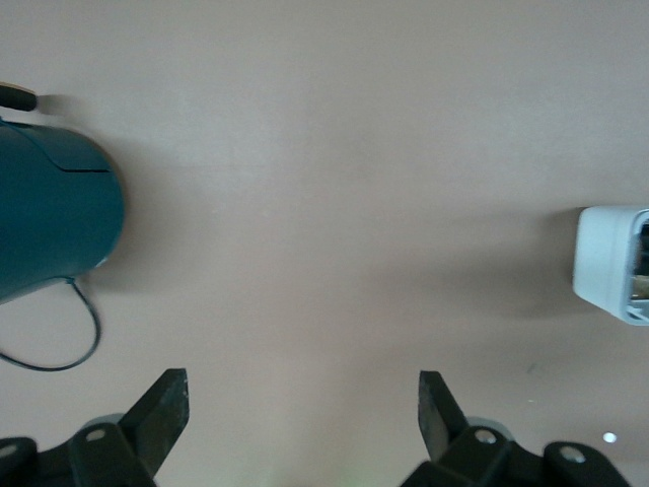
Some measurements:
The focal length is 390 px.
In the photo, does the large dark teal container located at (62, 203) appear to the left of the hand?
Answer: Yes.
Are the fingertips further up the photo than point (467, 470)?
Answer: Yes.
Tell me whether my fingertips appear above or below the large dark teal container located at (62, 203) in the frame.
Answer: Below.
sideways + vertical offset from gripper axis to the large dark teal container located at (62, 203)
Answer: Left 30.8cm; up 8.9cm.
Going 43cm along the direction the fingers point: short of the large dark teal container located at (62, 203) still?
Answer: No.
